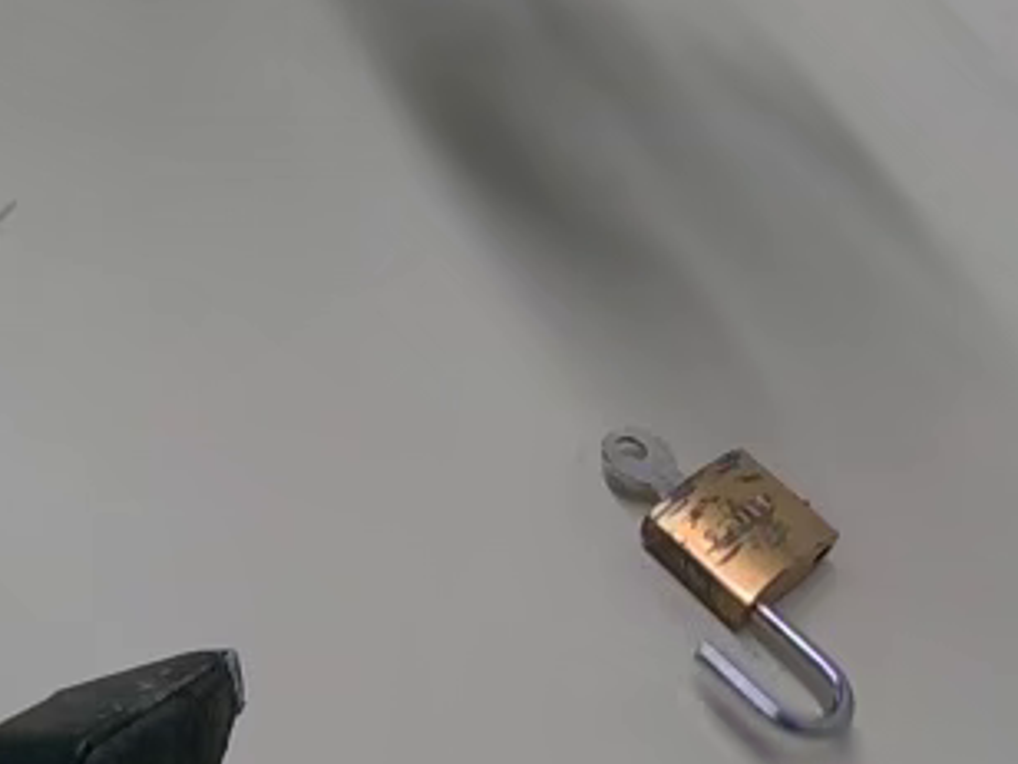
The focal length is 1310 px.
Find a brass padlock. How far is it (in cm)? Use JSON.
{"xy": [728, 527], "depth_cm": 21.2}
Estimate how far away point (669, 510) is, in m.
0.21
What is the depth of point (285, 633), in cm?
19.6
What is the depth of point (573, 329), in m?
0.24
